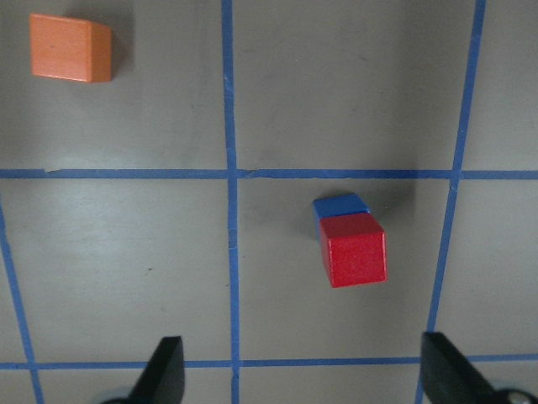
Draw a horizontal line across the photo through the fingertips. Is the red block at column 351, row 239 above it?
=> Yes.
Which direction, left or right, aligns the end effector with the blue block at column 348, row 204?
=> Right, judging by the image.
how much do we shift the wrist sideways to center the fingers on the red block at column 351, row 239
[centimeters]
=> It comes to 5.6 centimeters to the right.
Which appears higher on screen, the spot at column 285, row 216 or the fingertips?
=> The spot at column 285, row 216 is higher in the image.
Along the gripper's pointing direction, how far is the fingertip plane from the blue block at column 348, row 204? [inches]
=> Something like 9.2 inches.
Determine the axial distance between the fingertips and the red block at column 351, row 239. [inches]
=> 6.7 inches in the pointing direction.
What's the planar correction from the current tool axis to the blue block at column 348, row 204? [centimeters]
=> You'd move 6.5 centimeters to the right and 3.0 centimeters up.
